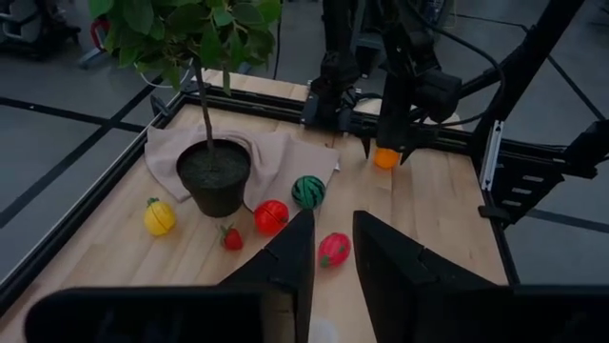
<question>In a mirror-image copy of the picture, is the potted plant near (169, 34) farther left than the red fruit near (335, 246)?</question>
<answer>No</answer>
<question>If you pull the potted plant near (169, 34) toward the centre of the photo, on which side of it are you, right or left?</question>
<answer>Right</answer>
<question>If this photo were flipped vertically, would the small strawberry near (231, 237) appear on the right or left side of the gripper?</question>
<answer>Left</answer>
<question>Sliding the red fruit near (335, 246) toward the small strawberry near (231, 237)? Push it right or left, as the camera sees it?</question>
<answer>Left</answer>
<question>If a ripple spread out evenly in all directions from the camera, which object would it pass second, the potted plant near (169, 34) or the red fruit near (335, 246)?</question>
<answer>The red fruit</answer>
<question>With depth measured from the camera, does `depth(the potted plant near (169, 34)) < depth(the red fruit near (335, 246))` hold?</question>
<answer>Yes</answer>
